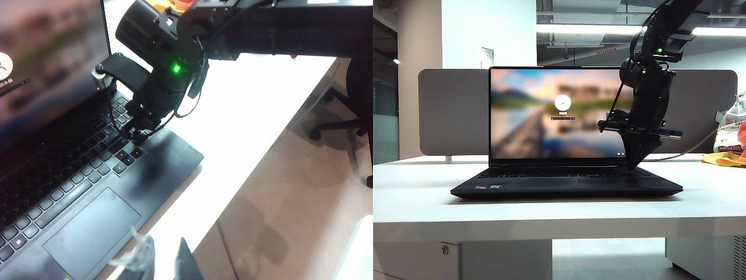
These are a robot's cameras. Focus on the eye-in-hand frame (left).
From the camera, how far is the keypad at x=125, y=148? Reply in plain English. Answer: Relative to the camera, the keypad at x=125, y=148 sits at a depth of 48.4 cm.
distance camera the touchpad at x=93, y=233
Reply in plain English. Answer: From the viewpoint of this photo, the touchpad at x=93, y=233 is 39.6 cm away.
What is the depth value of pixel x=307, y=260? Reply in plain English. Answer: In this image, the depth of pixel x=307, y=260 is roughly 119.9 cm.
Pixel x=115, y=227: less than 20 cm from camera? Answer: No
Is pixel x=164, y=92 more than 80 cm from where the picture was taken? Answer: No
